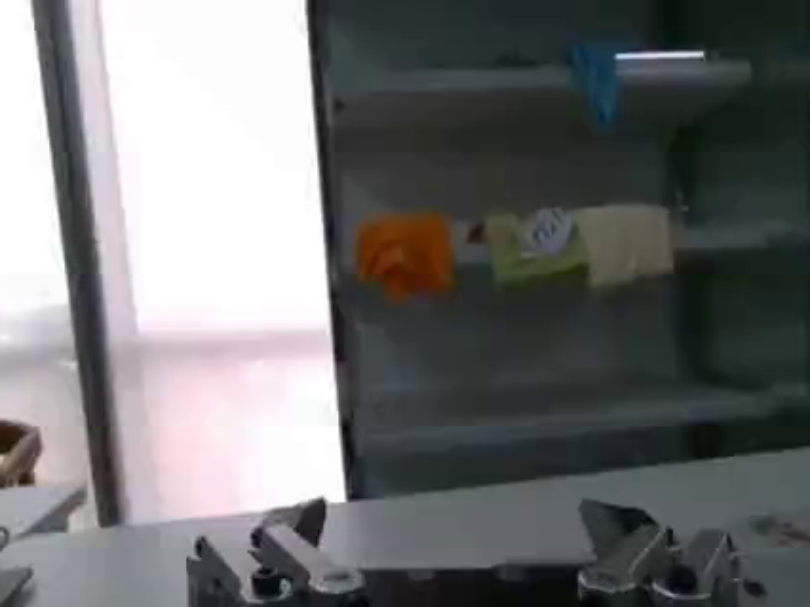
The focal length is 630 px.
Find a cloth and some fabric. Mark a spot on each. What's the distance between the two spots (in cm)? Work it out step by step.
Cloth: at (624, 229), depth ≈ 126.0 cm
Fabric: at (535, 244), depth ≈ 123.3 cm
Offset across the image ≈ 18.9 cm
Depth offset = 126.0 - 123.3 = 2.7 cm
Straight-line distance = √(offset across the image² + depth offset²) = √(18.9² + 2.7²) = 19.1 cm
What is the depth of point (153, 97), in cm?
168.0
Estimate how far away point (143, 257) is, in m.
1.715
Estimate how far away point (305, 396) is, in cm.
177.7
